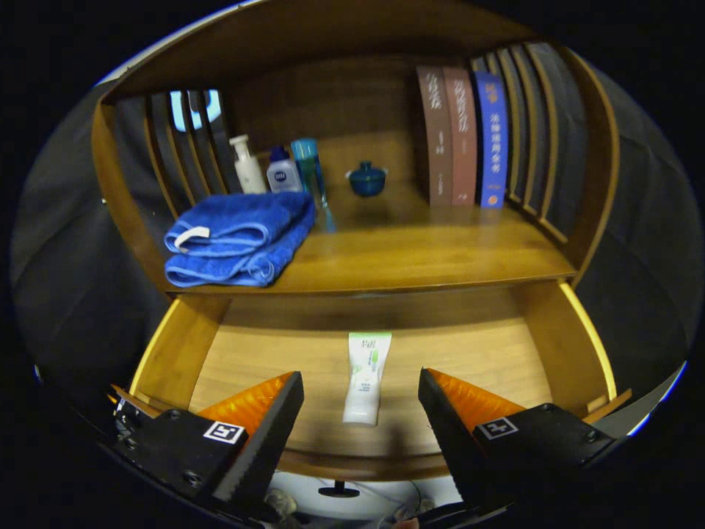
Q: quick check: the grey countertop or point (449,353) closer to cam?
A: I don't see any grey countertop in this image.
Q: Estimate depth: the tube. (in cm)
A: About 25.1 cm from the camera.
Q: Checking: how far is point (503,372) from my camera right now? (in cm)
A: Its depth is about 22.2 cm.
